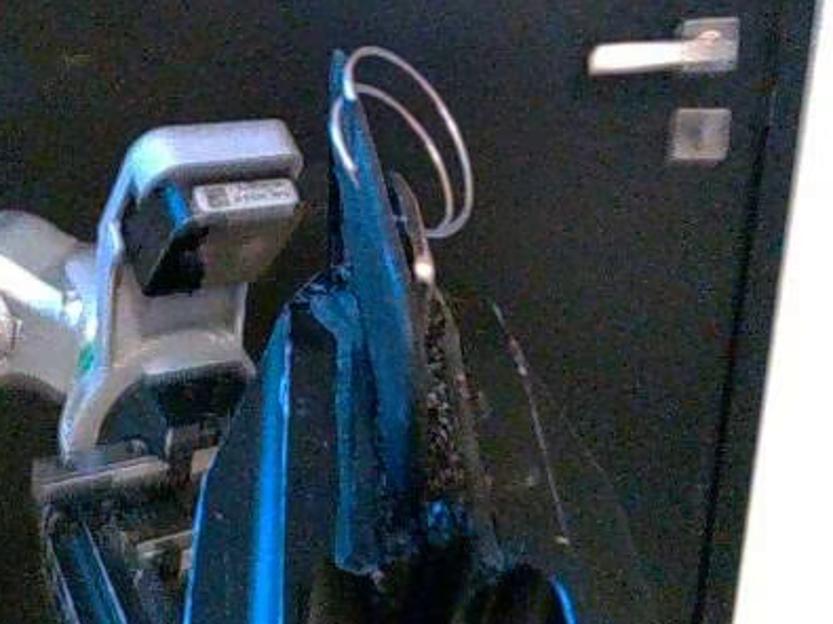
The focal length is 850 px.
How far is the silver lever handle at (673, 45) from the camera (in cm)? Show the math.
Real span ≈ 13.3 cm
Edges: (595, 48), (736, 44)
Apparent span = √((736 - 595)² + (48 - 44)²) = 141 px
Depth = focal length · real span / apparent span = 850 · 13.3 / 141 = 80.2 cm
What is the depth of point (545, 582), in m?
0.06
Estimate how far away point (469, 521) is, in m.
0.07
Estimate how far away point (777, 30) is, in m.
0.81
